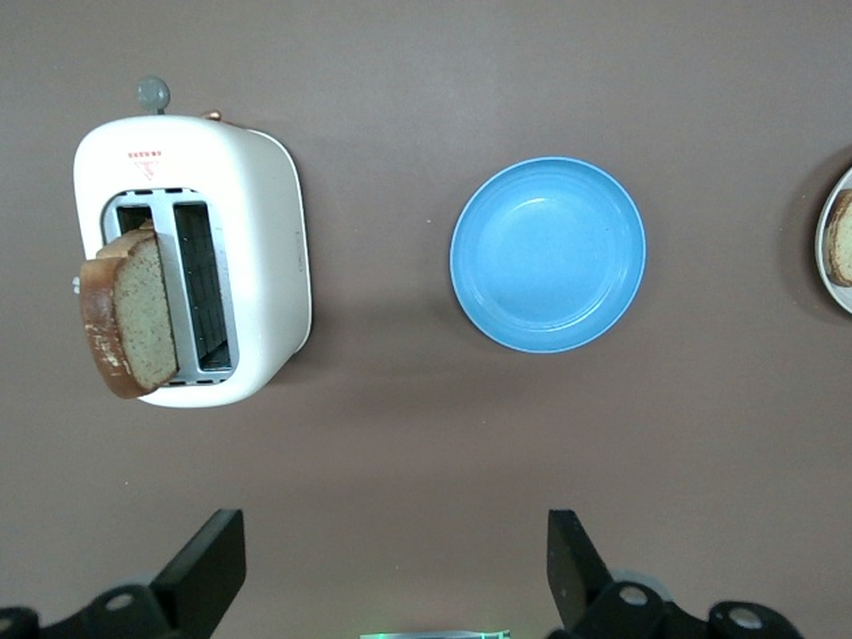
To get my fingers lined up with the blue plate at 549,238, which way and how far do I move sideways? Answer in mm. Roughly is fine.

132 millimetres right

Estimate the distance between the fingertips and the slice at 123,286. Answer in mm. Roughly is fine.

264 millimetres

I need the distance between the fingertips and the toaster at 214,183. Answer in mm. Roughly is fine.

298 millimetres

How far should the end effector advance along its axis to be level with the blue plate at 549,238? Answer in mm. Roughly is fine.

381 millimetres

